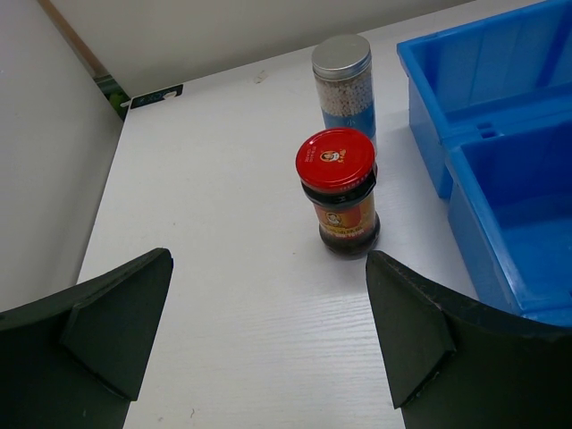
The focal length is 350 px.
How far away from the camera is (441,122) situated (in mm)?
310

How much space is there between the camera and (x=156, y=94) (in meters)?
0.68

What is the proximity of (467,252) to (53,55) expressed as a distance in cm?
66.8

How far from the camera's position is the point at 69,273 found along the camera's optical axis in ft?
1.74

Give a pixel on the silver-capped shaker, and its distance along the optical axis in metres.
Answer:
(343, 85), 0.344 metres

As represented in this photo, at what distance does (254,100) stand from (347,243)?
33.1 cm

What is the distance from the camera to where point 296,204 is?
444 millimetres

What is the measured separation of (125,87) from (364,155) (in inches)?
23.36

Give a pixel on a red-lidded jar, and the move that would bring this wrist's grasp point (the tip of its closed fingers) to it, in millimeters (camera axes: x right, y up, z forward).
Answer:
(338, 192), offset (53, 37, 135)

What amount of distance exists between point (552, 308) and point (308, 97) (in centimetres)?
43.1

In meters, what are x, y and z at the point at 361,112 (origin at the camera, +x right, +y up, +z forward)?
(0.088, 0.113, 0.374)

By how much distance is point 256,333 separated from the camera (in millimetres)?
370

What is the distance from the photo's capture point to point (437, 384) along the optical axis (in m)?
0.08

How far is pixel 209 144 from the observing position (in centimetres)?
55.2

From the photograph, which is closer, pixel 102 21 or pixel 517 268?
pixel 517 268

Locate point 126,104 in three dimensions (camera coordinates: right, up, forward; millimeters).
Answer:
(-309, 230, 706)

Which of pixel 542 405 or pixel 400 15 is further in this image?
pixel 400 15

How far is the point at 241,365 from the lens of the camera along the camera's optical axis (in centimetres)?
35.6

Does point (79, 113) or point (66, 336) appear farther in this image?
point (79, 113)
